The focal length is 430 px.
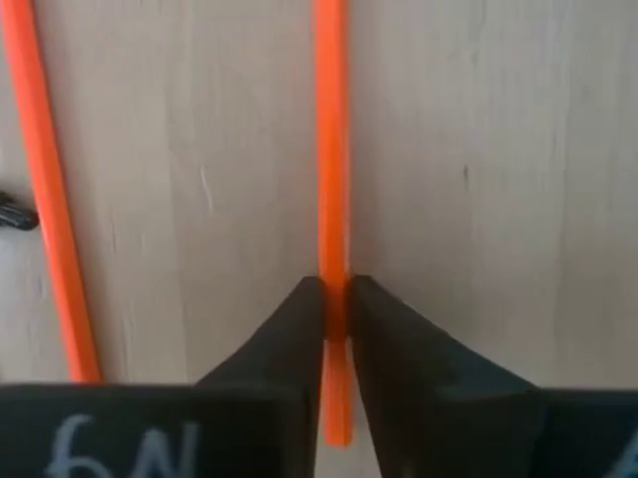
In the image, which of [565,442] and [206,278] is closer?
[565,442]

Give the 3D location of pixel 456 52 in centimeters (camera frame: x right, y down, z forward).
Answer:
(2.5, -3.4, 8.0)

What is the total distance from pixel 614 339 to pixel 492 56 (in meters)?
0.062

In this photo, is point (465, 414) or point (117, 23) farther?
point (117, 23)

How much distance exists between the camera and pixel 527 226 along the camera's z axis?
87mm

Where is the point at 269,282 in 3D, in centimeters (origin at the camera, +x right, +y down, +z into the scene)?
(-1.1, 0.9, 9.2)

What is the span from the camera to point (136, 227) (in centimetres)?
9.1

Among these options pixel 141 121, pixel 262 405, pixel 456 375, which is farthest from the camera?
pixel 141 121

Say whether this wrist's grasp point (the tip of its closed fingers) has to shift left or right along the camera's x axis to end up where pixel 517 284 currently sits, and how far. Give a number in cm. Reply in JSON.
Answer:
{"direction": "right", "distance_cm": 3.6}

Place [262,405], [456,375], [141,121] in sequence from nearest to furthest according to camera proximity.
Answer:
[262,405], [456,375], [141,121]

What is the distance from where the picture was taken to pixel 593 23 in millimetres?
79

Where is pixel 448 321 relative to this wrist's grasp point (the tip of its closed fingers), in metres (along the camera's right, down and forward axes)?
(0.023, -0.001, -0.017)

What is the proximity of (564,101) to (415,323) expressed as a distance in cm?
4.9

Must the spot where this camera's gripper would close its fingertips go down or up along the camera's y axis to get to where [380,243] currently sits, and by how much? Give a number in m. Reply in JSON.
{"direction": "up", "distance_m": 0.017}

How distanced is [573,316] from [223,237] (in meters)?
0.074

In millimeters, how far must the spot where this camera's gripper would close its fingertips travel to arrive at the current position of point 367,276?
21

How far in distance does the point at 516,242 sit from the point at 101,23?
9.3cm

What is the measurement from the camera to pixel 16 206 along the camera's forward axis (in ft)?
0.301

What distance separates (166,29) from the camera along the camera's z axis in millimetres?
81

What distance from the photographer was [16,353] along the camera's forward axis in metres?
0.101

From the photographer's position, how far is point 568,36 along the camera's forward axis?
0.079m

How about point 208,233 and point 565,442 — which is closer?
point 565,442

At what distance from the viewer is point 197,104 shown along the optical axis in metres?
0.084

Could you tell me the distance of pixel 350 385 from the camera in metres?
0.098

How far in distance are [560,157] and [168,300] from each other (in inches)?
3.36

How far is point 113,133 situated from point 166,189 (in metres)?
0.016

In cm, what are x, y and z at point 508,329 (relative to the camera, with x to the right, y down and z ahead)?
(3.9, 1.9, 9.2)
